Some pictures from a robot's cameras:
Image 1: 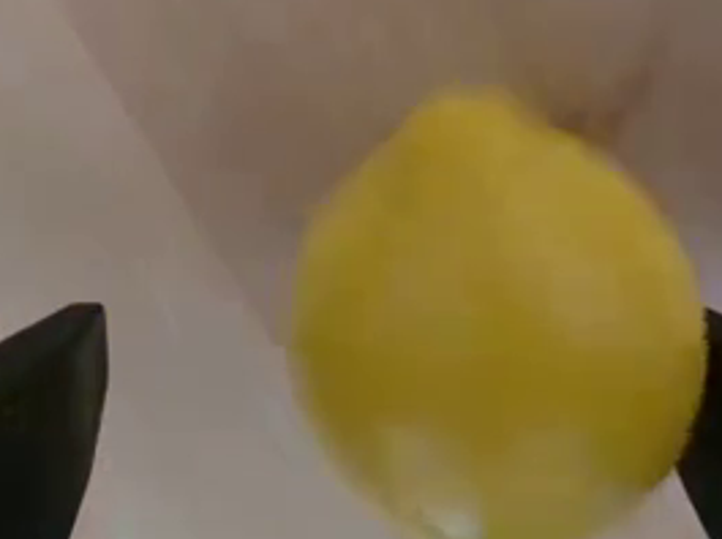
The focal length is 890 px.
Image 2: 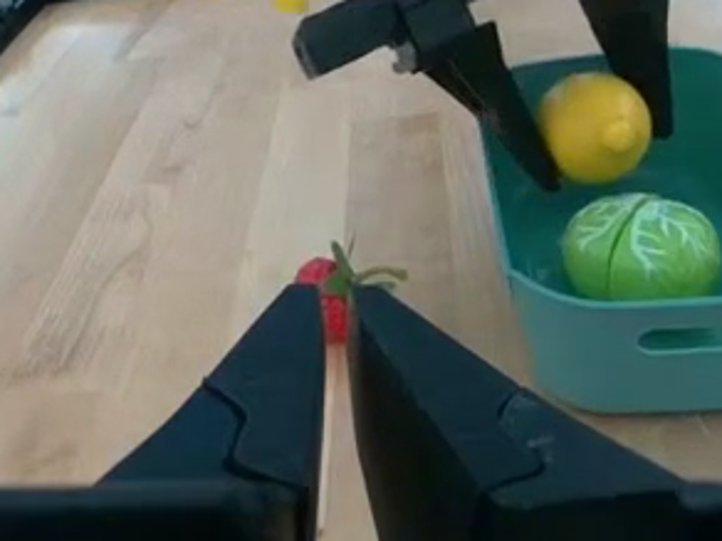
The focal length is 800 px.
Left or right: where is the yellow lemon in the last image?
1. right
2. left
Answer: 1
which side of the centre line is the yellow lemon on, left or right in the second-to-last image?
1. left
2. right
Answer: 2
